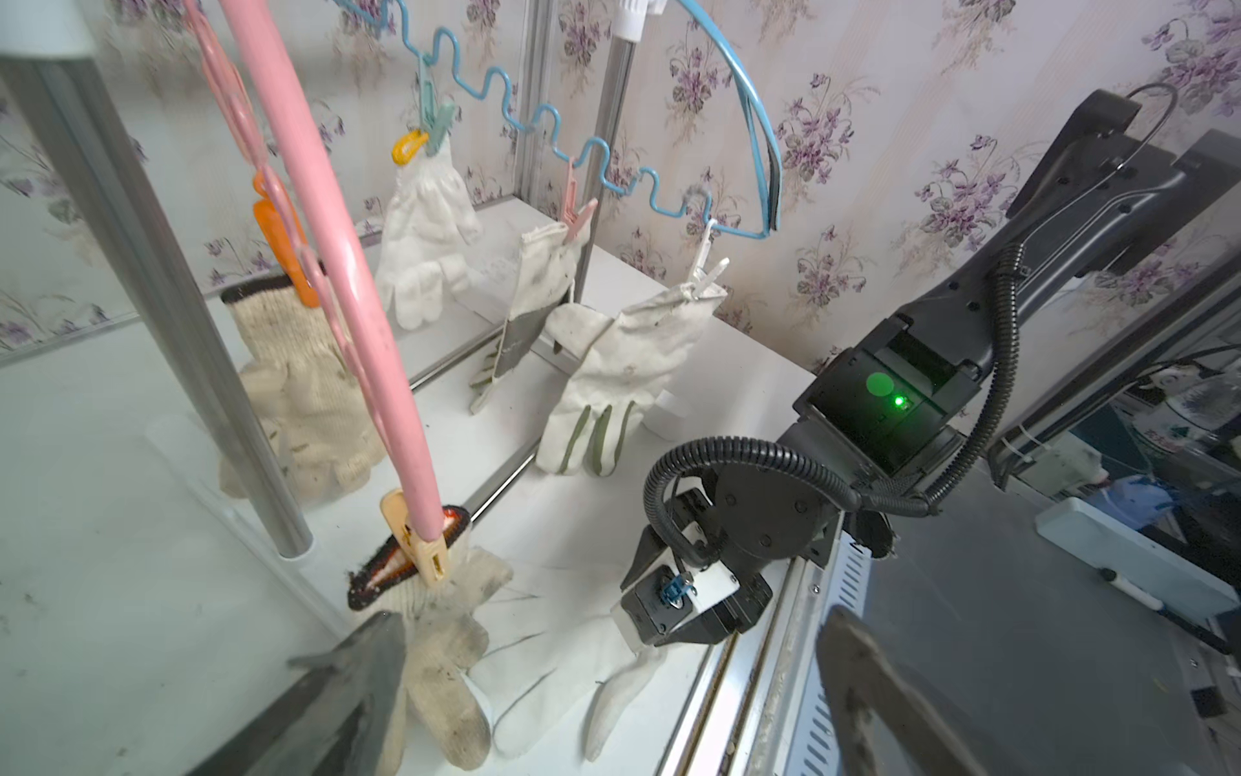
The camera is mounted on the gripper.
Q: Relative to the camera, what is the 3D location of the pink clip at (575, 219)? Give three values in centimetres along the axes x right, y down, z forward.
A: (-3.6, -14.7, 41.9)
